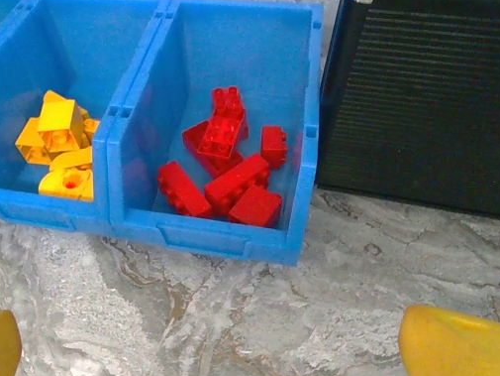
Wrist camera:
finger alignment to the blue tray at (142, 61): 0.056 m left; 0.023 m up
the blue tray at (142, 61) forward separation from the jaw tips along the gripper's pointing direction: 0.280 m
